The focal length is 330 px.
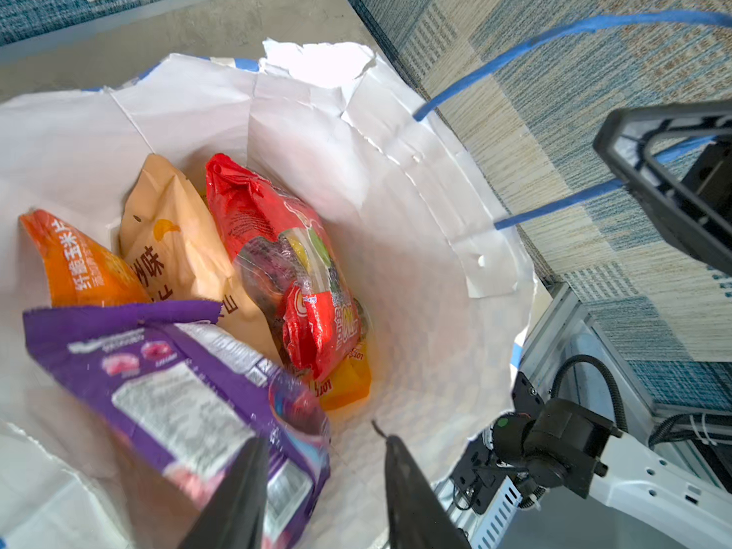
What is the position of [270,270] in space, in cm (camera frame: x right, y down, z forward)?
(-7.2, -0.3, 23.9)

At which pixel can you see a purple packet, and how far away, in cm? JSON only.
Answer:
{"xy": [176, 384], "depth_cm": 16.5}

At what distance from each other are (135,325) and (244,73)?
0.492 ft

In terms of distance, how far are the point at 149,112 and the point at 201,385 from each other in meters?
0.156

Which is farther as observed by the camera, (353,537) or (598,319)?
(598,319)

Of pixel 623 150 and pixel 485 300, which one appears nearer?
pixel 623 150

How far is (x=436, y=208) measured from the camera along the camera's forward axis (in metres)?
0.234

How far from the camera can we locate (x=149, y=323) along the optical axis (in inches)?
7.18

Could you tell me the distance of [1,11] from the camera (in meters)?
0.326

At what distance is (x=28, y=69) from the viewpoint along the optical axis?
0.341 metres

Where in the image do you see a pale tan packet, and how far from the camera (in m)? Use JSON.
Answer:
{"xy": [171, 235], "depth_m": 0.217}

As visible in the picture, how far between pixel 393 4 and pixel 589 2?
309 mm

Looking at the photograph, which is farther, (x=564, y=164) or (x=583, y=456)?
(x=564, y=164)

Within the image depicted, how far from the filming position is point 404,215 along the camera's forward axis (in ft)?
0.839

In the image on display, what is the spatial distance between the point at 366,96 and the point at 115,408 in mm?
203

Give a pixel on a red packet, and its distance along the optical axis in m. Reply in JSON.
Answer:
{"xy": [279, 245], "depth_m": 0.234}

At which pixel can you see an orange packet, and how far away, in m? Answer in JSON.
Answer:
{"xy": [78, 265], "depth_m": 0.180}

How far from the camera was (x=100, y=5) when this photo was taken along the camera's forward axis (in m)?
0.399

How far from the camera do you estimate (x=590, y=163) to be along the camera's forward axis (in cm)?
54.4

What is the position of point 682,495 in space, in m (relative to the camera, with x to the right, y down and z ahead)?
(0.288, 0.190, 0.354)

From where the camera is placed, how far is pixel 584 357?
0.536 metres
